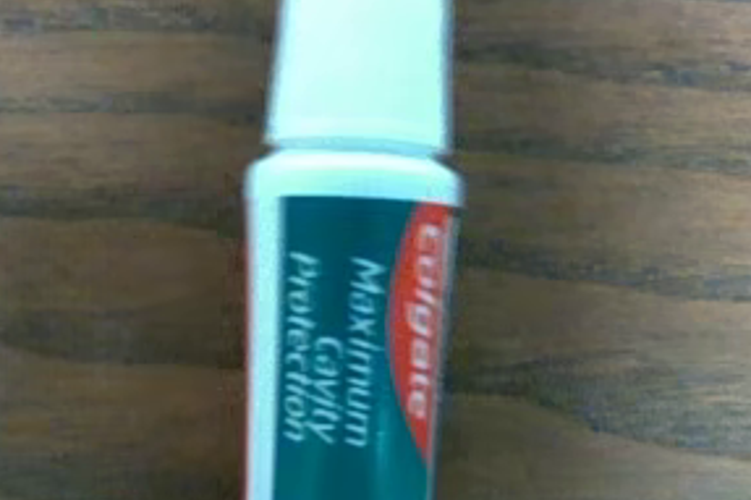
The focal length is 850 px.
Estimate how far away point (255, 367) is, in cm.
8.3
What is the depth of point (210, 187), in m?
0.102
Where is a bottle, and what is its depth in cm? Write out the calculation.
Position in the image: (357, 195)
Edge pixels: (250, 396), (439, 400)
Apparent span = √((439 - 250)² + (400 - 396)²) = 189 px
Real span ≈ 1.8 cm
Distance = focal length · real span / apparent span = 850 · 1.8 / 189 = 8.1 cm
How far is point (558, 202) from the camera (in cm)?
10.2
